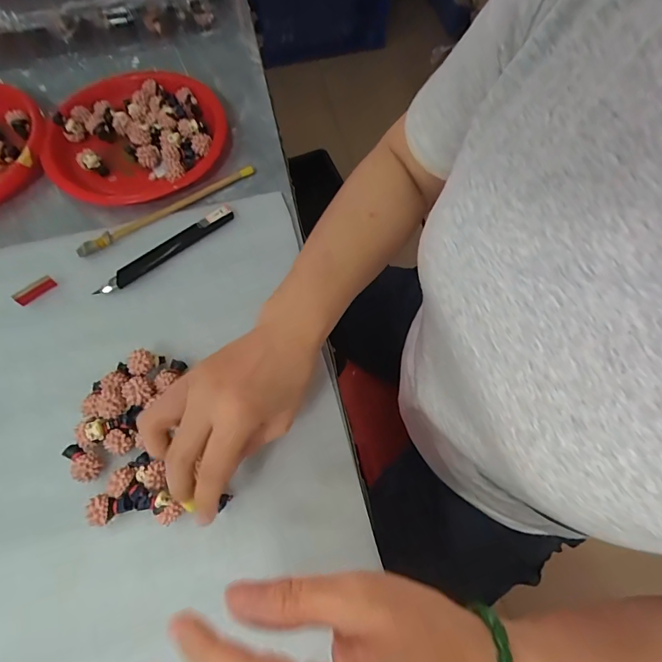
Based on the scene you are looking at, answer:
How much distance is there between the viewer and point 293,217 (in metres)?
0.407

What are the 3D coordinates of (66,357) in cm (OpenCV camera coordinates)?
(-22.0, 2.2, 34.3)

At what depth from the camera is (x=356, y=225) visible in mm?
312

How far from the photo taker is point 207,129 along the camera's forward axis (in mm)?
439

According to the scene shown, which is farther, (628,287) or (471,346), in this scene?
(471,346)

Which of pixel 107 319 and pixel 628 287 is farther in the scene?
pixel 107 319

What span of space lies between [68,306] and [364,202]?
0.873 ft

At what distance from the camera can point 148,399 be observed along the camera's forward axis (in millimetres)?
308

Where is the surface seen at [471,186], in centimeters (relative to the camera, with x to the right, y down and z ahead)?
(8.2, -8.4, 24.1)

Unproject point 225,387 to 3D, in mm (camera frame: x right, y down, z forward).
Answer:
(-62, 33, 242)

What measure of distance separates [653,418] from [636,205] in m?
0.087

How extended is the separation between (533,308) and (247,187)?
11.97 inches

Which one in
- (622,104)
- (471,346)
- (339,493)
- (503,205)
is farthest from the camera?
(339,493)

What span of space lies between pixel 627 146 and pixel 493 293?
9.3 centimetres

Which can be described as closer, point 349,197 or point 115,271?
point 349,197

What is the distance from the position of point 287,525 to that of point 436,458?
7.75 inches

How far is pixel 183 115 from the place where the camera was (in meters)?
0.426

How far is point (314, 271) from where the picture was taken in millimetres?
297

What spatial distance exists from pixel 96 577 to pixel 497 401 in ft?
0.942

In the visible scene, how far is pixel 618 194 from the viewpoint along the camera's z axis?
0.561ft

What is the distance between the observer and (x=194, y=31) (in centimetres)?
52.2

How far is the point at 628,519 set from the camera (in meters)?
0.188

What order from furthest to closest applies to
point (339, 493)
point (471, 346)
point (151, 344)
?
1. point (151, 344)
2. point (339, 493)
3. point (471, 346)
